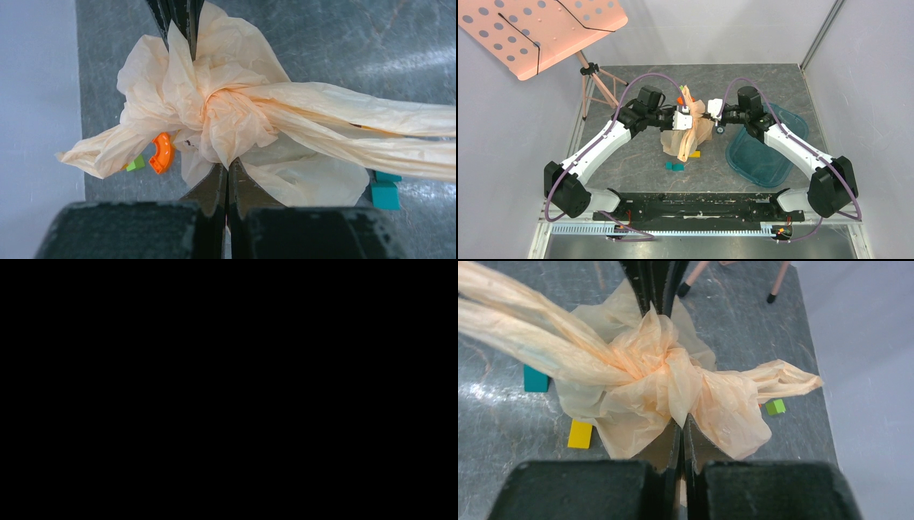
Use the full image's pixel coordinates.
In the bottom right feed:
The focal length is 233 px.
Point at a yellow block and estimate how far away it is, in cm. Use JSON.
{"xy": [580, 433], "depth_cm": 29.6}
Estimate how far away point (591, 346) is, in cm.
14.1
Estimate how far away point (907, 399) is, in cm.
42.9
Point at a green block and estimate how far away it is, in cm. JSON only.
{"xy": [776, 407], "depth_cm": 44.9}
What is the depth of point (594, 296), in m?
0.375
